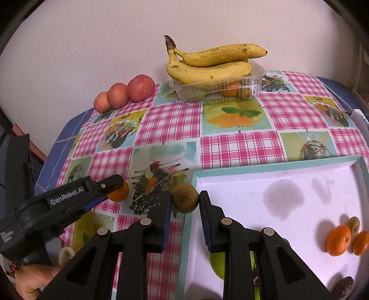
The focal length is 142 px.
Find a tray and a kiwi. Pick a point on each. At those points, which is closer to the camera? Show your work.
Tray: pixel (276, 184), depth ≈ 14.8 cm
Kiwi: pixel (185, 201), depth ≈ 11.4 cm
Comparison: 11.4 < 14.8
Answer: kiwi
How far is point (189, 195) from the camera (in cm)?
11.4
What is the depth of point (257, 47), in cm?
18.7
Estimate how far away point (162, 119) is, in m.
0.272
